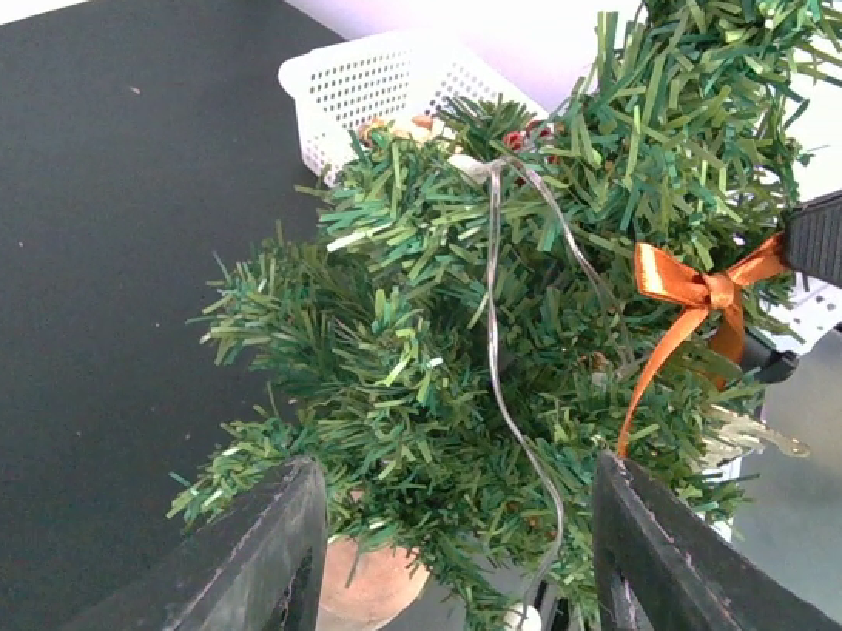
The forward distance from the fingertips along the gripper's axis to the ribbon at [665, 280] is 7.5cm.
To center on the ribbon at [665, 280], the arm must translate right.
